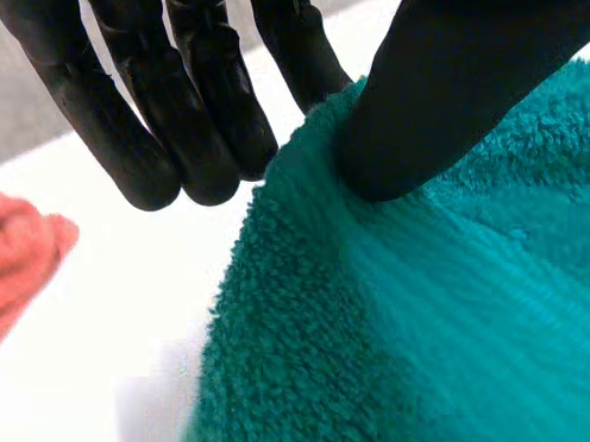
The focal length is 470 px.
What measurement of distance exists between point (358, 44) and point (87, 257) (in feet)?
1.509

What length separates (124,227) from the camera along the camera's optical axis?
37.1 cm

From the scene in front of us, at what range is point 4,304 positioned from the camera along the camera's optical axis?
0.308m

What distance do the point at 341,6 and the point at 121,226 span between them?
21.71 inches

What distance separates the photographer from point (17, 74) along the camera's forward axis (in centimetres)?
53.7

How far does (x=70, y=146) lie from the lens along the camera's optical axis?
0.520 m

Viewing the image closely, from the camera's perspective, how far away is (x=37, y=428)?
243 millimetres

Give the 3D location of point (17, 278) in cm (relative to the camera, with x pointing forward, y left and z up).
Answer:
(32.0, 19.8, -4.1)

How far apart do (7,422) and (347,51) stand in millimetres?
553

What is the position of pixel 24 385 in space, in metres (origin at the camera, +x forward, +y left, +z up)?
(0.266, 0.159, -0.097)

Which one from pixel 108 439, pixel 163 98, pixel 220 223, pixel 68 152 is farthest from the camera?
pixel 68 152

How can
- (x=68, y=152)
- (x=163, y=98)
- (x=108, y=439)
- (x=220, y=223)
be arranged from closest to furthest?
(x=163, y=98) < (x=108, y=439) < (x=220, y=223) < (x=68, y=152)

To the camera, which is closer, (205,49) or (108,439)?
(205,49)

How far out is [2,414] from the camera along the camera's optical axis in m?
0.253

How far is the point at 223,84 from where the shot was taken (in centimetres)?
12.8

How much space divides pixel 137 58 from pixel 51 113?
1.796 feet

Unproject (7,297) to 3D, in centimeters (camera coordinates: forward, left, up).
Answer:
(31.1, 19.9, -5.3)

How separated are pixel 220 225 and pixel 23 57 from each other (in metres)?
0.375

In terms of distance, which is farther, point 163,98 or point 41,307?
point 41,307

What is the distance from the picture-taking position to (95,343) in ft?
0.937

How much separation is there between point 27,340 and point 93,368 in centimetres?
5.8

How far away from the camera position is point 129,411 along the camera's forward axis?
0.249 m
